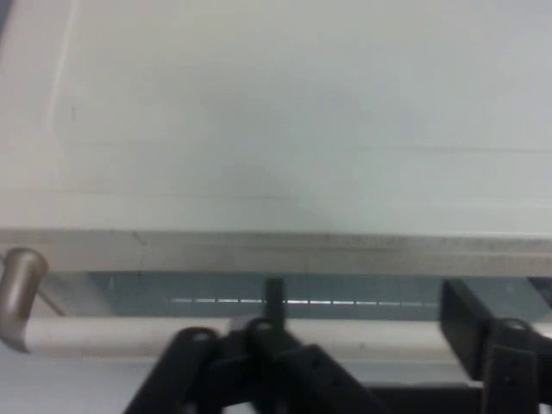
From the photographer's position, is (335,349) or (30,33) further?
(30,33)

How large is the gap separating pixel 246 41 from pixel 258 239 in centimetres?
12.7

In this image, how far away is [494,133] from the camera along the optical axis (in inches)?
11.38

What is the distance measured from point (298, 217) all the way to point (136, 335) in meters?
0.10

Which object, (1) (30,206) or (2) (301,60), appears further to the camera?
(2) (301,60)

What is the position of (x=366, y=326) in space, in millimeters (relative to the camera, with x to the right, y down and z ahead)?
(45, 59, 258)

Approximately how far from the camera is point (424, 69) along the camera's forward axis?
309 millimetres

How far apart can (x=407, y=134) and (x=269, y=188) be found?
8.4 centimetres

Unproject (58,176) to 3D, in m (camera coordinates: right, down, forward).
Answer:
(-0.109, -0.015, 0.264)

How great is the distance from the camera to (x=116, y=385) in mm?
517

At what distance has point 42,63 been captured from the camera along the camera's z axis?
29.7 cm

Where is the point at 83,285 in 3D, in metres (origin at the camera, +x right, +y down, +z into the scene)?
(-0.118, 0.048, 0.320)

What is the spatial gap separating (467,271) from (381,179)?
0.07 m

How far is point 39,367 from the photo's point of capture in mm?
520

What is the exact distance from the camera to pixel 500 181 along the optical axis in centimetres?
27.6

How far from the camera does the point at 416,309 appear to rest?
547mm

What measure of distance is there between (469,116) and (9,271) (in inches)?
10.10

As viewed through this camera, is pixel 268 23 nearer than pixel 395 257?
No

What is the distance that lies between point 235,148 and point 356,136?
66 mm

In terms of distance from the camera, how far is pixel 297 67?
1.003 ft

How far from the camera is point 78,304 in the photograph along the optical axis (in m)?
0.34
